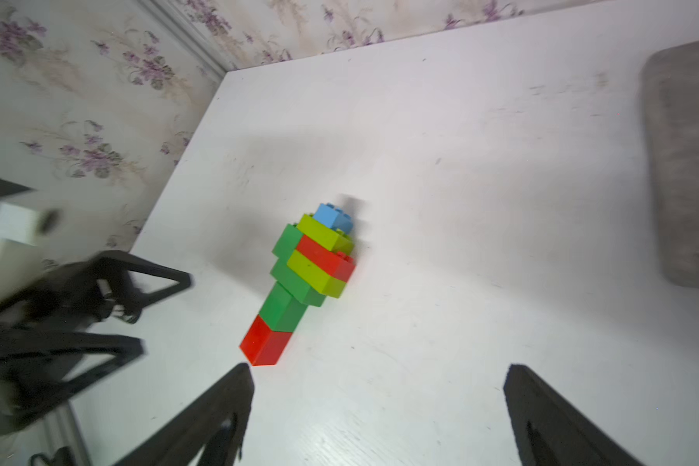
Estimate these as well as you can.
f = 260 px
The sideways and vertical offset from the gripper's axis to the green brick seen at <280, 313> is 104 millimeters left and 112 millimeters down.
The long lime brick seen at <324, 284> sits 180 millimeters from the gripper's fingertips.
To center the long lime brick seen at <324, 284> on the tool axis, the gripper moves 54 millimeters left and 76 millimeters down.
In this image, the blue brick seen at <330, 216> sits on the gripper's left.
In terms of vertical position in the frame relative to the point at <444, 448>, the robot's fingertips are further up.
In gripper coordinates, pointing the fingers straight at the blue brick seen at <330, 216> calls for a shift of 53 millimeters left and 28 millimeters down.
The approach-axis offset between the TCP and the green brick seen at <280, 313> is 152 millimeters.
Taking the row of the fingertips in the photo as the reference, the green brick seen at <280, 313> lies above it.
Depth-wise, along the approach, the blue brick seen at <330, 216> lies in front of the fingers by 205 millimeters.
